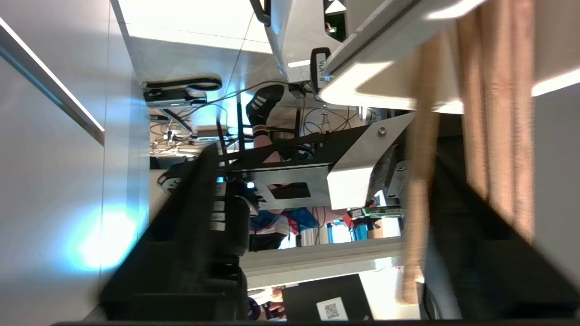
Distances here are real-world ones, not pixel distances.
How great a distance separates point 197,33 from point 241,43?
151mm

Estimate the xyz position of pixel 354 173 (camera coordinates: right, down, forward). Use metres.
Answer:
(0.077, 0.007, 0.340)

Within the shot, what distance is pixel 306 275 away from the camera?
108.0 cm

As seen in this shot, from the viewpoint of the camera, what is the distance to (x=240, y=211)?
0.379 meters

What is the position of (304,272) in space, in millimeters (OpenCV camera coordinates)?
(60, 389, 1081)

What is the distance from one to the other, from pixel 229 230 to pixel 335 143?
168 mm

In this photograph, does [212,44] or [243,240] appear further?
[212,44]

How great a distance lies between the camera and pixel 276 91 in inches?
56.53

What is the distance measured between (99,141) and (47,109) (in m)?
0.227

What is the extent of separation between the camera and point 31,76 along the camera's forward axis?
1.108ft

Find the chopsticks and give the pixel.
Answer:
[421,180]

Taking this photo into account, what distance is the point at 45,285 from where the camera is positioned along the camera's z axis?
357 mm

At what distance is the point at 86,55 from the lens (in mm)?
534

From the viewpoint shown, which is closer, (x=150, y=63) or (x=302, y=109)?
(x=150, y=63)

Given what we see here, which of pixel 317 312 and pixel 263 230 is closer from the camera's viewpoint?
pixel 317 312

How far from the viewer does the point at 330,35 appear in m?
0.599

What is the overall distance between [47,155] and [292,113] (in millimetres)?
1367

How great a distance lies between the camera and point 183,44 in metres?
0.997
